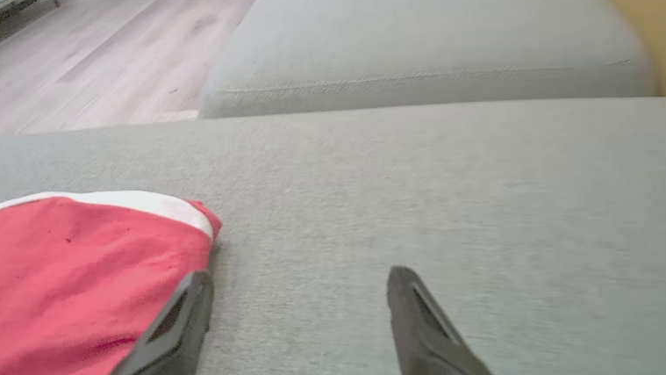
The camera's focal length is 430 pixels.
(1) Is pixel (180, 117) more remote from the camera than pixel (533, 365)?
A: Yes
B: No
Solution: A
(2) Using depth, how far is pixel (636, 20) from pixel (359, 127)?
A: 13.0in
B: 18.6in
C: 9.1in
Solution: B
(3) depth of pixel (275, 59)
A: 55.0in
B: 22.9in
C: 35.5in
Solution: B
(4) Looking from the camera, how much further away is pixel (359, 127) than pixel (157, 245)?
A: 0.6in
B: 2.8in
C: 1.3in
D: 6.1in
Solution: D
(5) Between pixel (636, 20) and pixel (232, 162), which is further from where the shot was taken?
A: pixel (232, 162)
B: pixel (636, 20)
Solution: B
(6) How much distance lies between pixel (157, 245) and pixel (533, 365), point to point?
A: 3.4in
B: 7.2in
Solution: B
